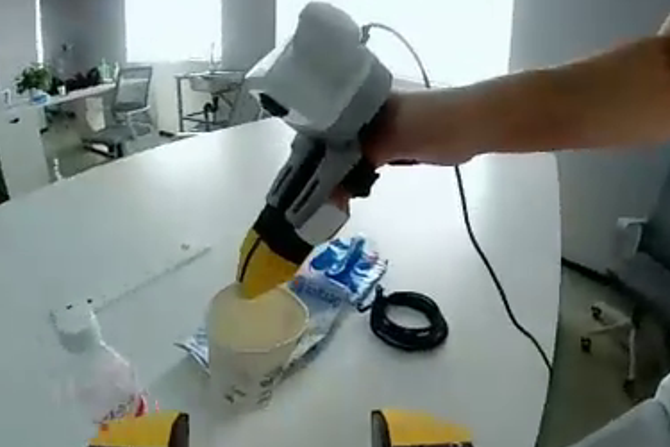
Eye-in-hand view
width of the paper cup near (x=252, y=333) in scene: 5.5 cm
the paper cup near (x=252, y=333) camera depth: 24.4 cm
